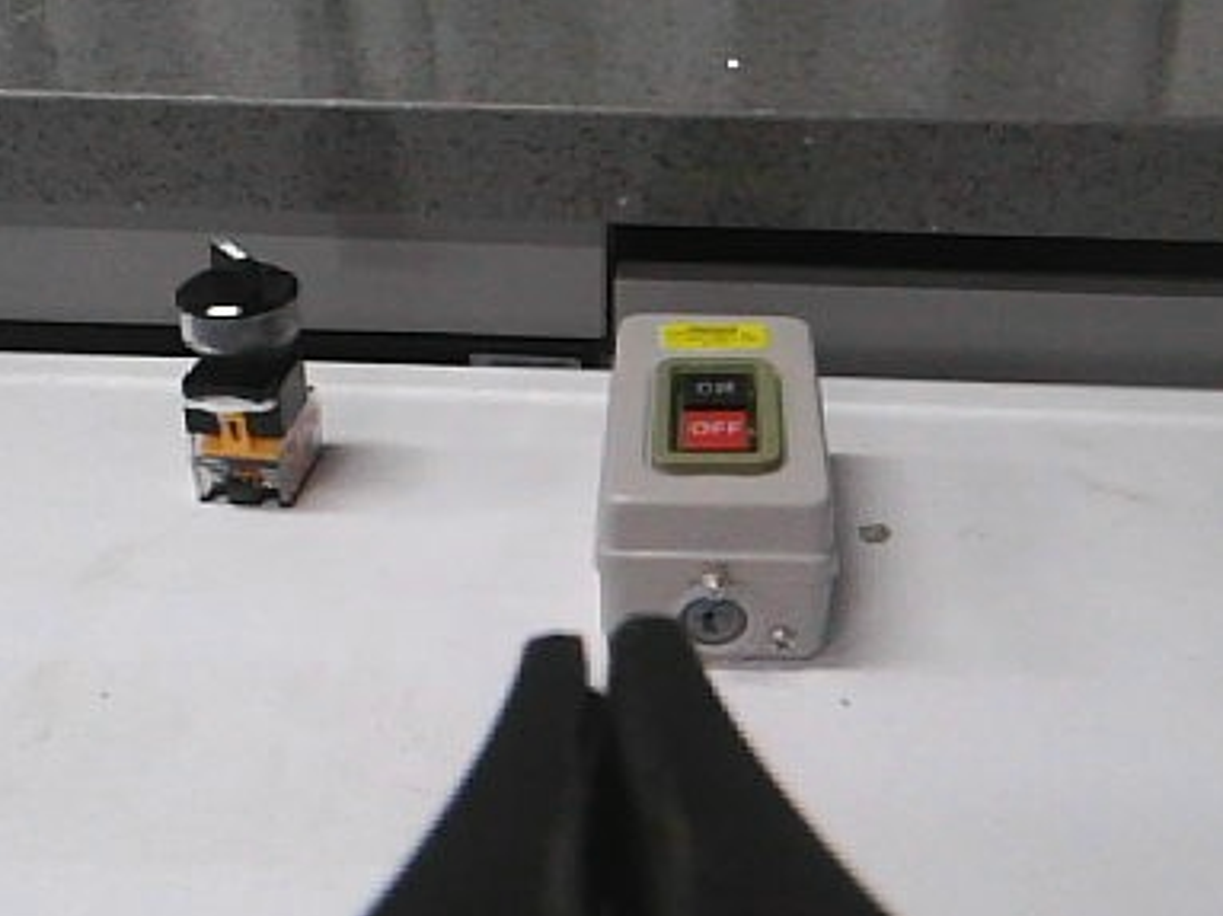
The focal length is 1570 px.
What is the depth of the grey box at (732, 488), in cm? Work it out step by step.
Physical size ≈ 5.6 cm
Opposite edges: (601, 488), (835, 488)
Size in pixels = 835 - 601 = 234 px
Depth = focal length * physical size / size in pixels = 1570 * 5.6 / 234 = 37.6 cm
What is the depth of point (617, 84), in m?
0.515
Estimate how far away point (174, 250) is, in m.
0.532
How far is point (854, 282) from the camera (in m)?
0.523
